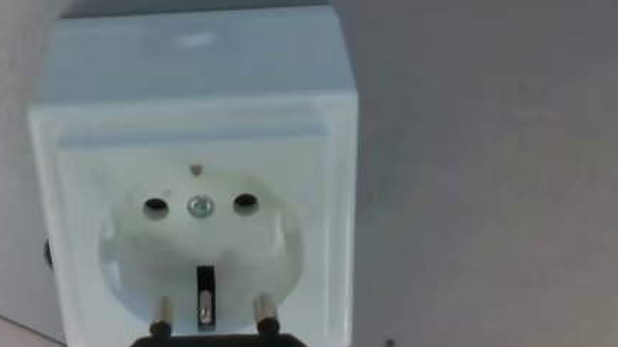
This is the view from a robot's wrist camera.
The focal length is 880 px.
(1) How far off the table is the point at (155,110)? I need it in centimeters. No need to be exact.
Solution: 5 cm
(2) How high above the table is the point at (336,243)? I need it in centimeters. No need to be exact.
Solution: 5 cm
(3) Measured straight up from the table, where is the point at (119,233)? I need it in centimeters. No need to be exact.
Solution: 4 cm
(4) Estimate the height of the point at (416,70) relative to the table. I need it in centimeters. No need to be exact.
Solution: 0 cm
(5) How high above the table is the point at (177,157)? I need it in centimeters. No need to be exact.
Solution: 5 cm
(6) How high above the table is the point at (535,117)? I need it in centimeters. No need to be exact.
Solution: 0 cm
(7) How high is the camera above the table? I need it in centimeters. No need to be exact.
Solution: 19 cm
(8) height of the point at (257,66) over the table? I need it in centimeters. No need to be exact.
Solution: 3 cm
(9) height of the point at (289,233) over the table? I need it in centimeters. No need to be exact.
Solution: 4 cm
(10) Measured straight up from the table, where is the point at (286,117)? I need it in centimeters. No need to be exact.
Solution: 5 cm
